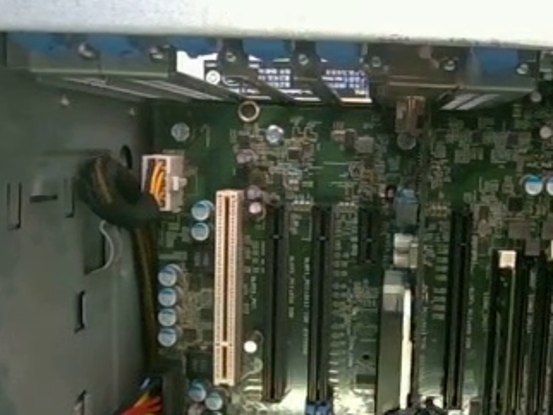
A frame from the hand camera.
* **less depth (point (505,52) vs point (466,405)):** Point (505,52)
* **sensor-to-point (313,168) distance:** 302 millimetres
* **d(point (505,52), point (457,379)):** 176 millimetres
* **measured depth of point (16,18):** 159 millimetres
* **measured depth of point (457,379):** 297 millimetres
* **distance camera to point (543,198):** 286 millimetres
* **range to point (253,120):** 304 millimetres
